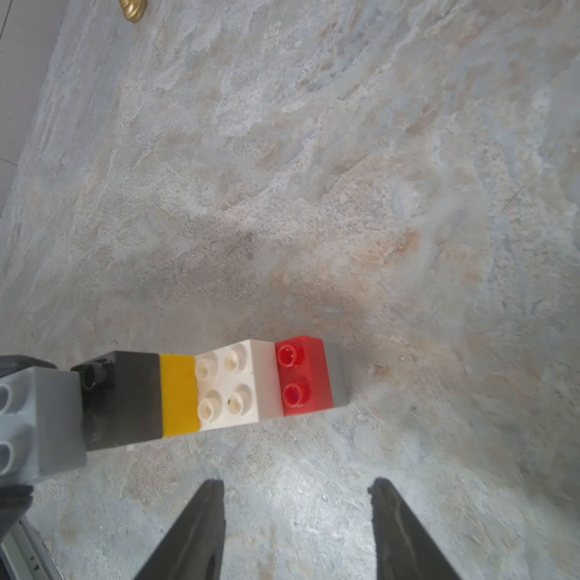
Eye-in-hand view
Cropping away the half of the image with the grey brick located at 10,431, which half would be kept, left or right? Right
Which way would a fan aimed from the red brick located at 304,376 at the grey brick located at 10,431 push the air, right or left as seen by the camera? Left
